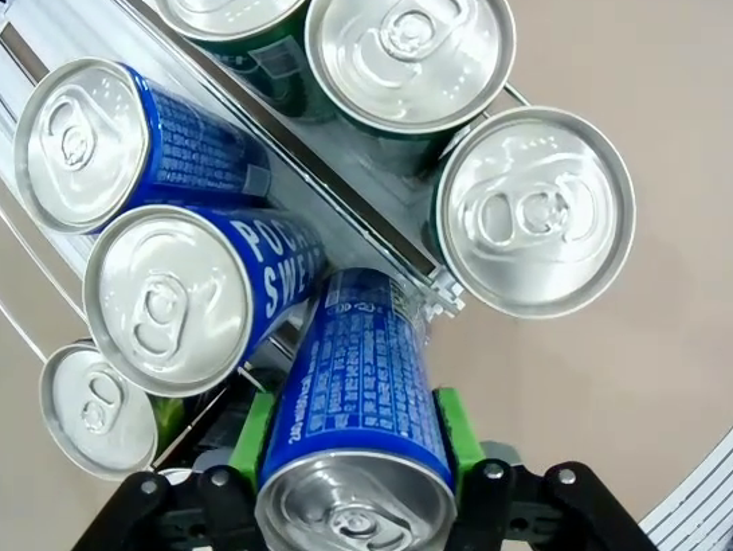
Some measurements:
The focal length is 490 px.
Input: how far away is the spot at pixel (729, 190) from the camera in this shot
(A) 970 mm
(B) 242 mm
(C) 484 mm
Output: (B) 242 mm
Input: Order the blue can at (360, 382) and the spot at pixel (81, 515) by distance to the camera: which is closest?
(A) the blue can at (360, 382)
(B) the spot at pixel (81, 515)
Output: (A) the blue can at (360, 382)
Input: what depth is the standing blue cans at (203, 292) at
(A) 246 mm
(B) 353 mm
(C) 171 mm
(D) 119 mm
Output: (D) 119 mm
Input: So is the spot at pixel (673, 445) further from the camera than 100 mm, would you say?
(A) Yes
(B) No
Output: (A) Yes
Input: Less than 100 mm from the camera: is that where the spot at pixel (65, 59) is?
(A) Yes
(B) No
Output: (B) No
